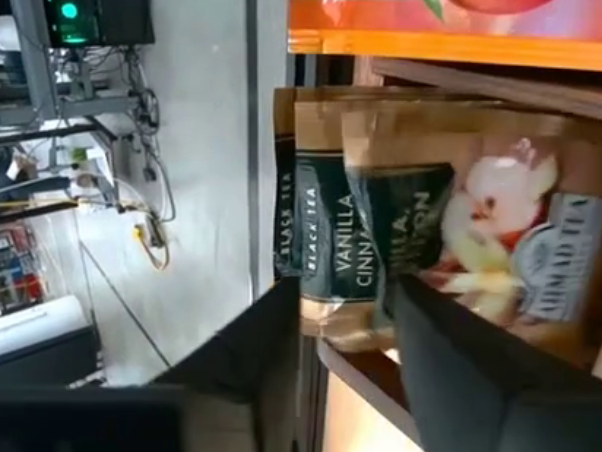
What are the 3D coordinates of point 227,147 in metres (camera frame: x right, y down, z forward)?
(-0.315, -0.338, 2.029)

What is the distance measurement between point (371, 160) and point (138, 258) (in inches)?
140.13

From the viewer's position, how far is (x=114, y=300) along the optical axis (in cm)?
424.2

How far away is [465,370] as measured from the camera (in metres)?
0.067

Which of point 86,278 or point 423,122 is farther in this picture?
point 86,278

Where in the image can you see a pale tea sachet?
(458, 247)

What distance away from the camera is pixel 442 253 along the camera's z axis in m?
0.111

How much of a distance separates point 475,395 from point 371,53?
0.209 ft

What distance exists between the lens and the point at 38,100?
238.2 centimetres

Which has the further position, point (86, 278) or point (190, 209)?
point (86, 278)

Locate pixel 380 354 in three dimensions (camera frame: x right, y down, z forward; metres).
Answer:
(0.021, 0.034, 0.124)

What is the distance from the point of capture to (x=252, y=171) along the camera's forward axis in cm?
192.9

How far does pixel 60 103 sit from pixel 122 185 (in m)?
0.865

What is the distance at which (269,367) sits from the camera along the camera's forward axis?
0.067m

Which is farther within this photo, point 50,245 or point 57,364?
point 50,245

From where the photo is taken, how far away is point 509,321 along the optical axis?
113mm

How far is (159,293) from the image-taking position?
3.275m

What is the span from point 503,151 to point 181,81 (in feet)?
7.520
